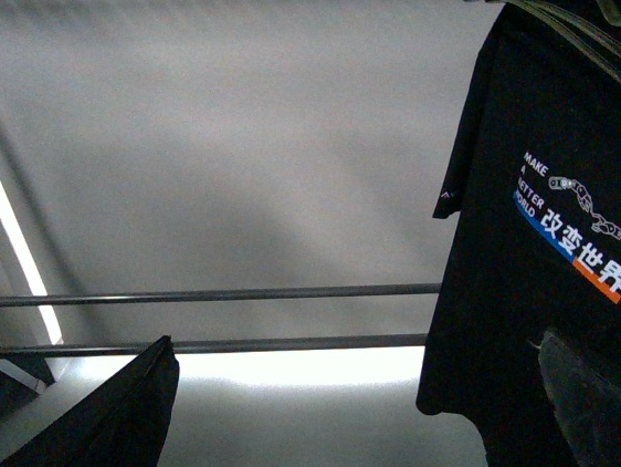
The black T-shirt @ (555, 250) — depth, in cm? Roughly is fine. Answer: Depth: 56 centimeters.
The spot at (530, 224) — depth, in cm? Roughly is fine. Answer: Depth: 59 centimeters.
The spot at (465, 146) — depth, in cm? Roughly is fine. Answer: Depth: 67 centimeters.
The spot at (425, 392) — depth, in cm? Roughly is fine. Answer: Depth: 83 centimeters.
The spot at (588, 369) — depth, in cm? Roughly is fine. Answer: Depth: 8 centimeters.
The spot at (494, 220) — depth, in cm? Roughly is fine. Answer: Depth: 66 centimeters.
